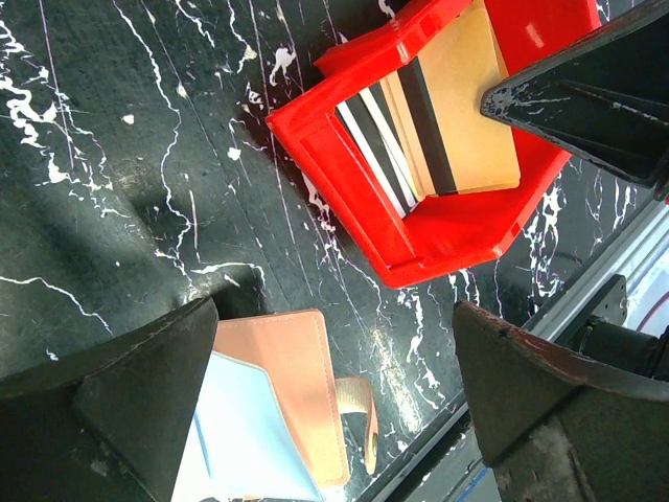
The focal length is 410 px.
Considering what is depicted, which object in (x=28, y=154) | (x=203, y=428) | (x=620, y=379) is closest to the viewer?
(x=620, y=379)

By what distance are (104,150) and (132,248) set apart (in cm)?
4.4

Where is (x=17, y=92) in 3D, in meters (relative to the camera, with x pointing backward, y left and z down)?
(-0.153, 0.121, -0.061)

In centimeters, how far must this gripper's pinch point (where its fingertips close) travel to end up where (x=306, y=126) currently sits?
8.4

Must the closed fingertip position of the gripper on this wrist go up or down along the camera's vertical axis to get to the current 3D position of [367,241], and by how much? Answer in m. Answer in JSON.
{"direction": "up", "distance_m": 0.027}

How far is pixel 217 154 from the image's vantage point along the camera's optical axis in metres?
0.199

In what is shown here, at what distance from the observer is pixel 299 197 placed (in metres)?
0.228

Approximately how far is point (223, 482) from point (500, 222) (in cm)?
20.2

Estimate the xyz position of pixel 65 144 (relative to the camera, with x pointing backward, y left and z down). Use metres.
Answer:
(-0.164, 0.110, -0.045)

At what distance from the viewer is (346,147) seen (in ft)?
0.629

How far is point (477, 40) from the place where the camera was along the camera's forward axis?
188 mm

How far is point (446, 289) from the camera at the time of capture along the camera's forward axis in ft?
1.033

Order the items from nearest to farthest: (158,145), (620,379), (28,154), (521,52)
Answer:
1. (620,379)
2. (28,154)
3. (158,145)
4. (521,52)

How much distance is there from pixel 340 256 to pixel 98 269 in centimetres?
13.0

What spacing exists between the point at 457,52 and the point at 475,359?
0.148 meters

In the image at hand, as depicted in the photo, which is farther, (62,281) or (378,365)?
(378,365)

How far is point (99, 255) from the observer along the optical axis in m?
0.178

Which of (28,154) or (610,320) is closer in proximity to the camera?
(28,154)

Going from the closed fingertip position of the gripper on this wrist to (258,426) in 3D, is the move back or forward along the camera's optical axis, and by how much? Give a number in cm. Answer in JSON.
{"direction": "forward", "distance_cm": 3.1}

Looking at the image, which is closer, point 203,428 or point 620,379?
point 620,379

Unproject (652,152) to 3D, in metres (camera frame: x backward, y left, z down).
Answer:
(-0.161, -0.126, -0.041)

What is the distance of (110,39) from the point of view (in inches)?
6.53

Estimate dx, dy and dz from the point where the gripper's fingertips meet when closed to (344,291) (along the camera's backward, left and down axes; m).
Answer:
(-0.109, -0.007, 0.004)

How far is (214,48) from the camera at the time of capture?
0.189 metres

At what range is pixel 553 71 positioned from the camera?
0.168 m

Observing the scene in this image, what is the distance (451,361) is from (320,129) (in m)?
0.232

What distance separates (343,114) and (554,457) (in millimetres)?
179
